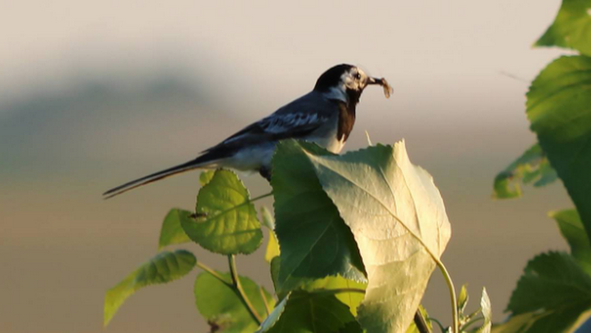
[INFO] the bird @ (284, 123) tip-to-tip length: 7.1 in.
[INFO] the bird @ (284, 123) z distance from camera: 28.9 in.
